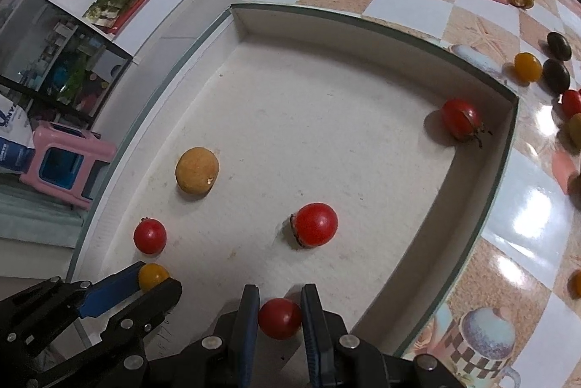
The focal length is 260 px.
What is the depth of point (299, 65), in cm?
15.5
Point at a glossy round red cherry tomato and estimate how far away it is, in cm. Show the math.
Position in the image: (316, 222)
Edges: (293, 232), (336, 216)
Size in the image = √((336 − 293)² + (232 − 216)²) = 46 px
True size ≈ 2.2 cm
Distance = focal length × true size / size in the image = 260 × 2.2 / 46 = 12.4 cm
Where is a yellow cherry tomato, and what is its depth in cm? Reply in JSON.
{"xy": [152, 274], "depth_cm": 14.7}
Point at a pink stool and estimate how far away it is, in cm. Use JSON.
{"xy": [68, 161], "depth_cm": 100.4}
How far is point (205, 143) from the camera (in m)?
0.17
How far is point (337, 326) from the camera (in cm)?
8.8
